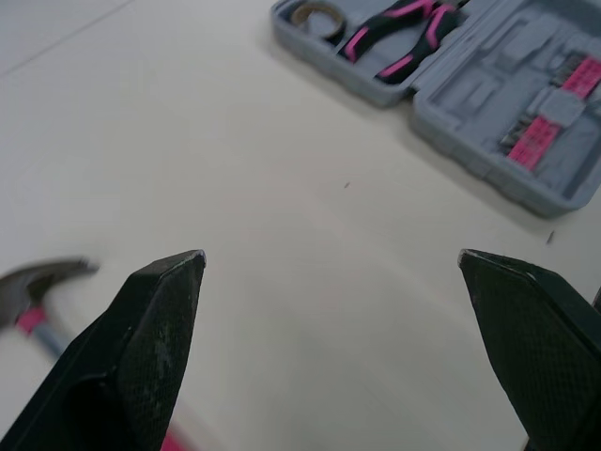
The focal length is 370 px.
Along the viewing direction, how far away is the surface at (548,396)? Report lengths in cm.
6.6 centimeters from the camera.
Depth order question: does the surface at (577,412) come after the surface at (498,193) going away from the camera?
No.
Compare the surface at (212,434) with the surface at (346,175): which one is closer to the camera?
Closer: the surface at (212,434)
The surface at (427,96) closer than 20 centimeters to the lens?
No.
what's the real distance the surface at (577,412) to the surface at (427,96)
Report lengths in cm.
Estimated: 23.0 centimeters.
